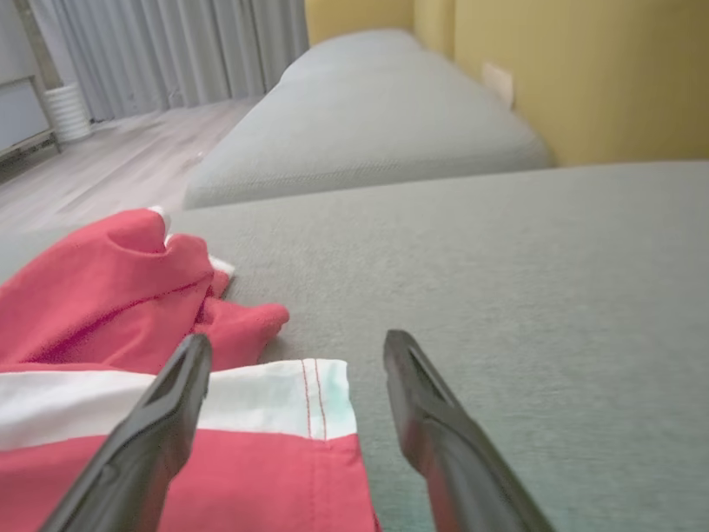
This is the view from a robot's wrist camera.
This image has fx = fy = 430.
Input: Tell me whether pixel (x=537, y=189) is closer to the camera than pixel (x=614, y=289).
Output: no
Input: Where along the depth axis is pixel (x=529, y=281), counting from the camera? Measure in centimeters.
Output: ~26.0 centimetres
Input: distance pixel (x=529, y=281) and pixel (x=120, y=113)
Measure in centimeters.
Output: ~435.2 centimetres
